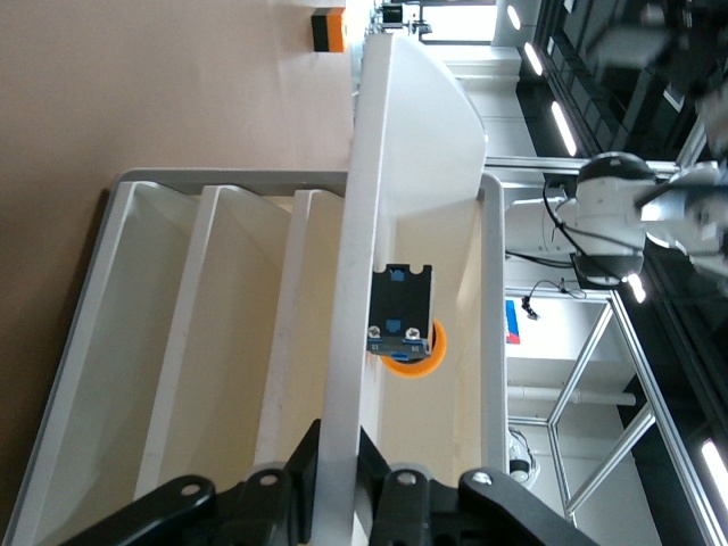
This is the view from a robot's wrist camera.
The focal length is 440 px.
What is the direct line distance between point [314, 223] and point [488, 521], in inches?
9.4 in.

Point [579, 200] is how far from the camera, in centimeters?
57.1 cm.

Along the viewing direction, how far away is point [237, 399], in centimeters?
32.0 cm.

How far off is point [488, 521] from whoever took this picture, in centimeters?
9.9 cm.

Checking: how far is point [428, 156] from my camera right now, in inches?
10.1 in.

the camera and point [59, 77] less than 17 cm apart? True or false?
False.

